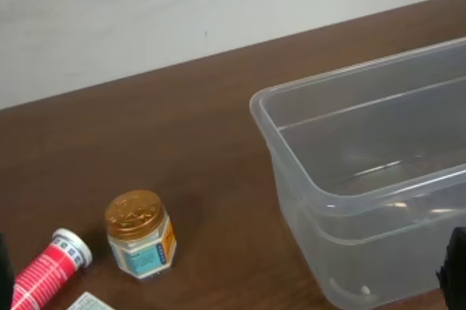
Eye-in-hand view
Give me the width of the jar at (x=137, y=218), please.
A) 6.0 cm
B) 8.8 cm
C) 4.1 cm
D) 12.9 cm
C
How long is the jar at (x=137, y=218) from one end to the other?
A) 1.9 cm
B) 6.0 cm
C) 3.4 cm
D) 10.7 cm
B
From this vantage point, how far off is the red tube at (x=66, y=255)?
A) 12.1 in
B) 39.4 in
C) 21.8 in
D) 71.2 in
A
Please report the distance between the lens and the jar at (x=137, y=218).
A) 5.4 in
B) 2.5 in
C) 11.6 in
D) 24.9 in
C
